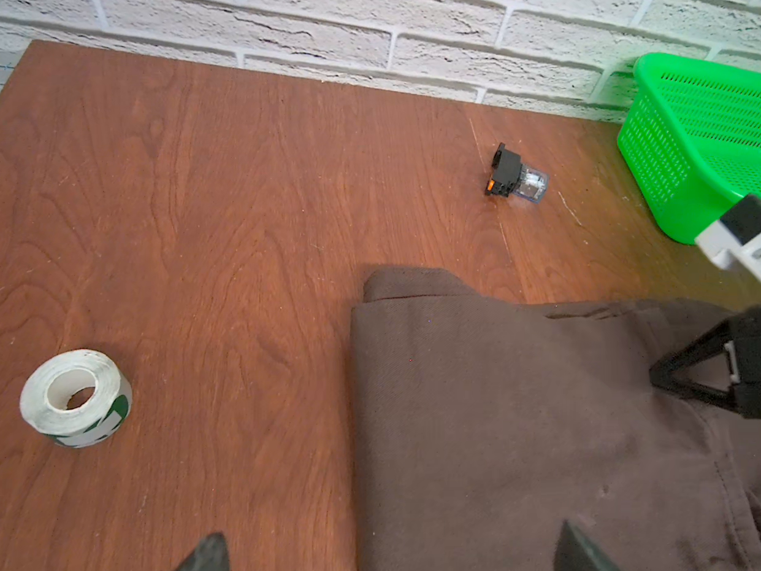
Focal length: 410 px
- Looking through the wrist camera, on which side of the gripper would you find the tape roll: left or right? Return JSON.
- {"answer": "left"}
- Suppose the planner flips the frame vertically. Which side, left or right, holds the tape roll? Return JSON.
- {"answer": "left"}
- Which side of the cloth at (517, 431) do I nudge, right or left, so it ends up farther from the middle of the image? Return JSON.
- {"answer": "left"}
